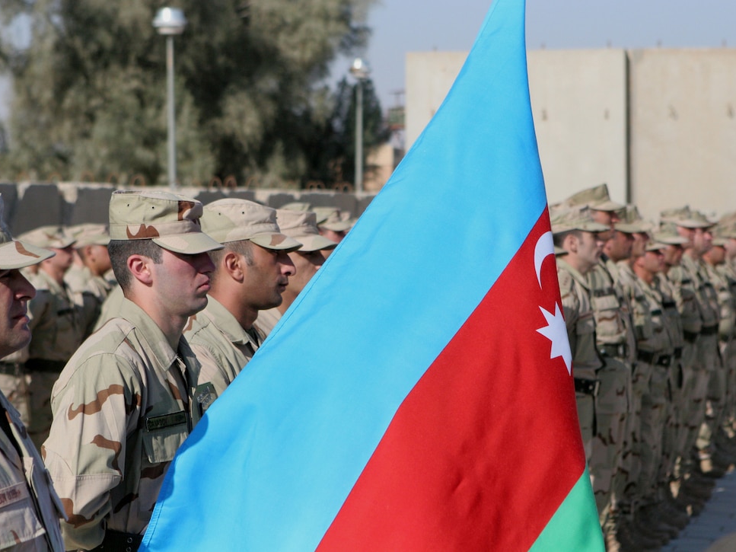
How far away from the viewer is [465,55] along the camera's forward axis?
24.3m

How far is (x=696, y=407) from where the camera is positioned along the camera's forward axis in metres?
9.42

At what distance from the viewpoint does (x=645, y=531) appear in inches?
284

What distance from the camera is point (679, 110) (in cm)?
2457

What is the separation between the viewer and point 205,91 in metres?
30.9

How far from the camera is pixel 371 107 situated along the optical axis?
34.4 m

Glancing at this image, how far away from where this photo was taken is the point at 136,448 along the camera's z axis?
280 centimetres

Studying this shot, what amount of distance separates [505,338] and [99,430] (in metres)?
1.03

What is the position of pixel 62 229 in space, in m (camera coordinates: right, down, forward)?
(-2.22, -0.34, 7.70)

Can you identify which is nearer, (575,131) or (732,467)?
(732,467)

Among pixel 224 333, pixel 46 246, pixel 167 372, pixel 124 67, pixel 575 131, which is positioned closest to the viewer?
pixel 167 372

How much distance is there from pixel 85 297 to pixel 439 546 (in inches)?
220

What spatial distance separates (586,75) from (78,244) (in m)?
18.7

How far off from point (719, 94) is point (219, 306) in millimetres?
22552

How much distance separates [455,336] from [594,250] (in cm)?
408

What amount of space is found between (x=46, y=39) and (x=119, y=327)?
27687mm

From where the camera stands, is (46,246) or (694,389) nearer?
(46,246)

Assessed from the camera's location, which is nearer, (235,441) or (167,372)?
(235,441)

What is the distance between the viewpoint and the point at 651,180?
24.8 metres

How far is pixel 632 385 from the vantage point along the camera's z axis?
24.9 ft

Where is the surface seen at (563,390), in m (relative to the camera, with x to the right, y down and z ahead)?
(0.47, 0.28, 2.57)

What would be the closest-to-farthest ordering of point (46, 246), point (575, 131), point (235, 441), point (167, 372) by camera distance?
point (235, 441), point (167, 372), point (46, 246), point (575, 131)

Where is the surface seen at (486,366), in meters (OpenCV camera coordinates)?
(0.28, 0.22, 2.54)
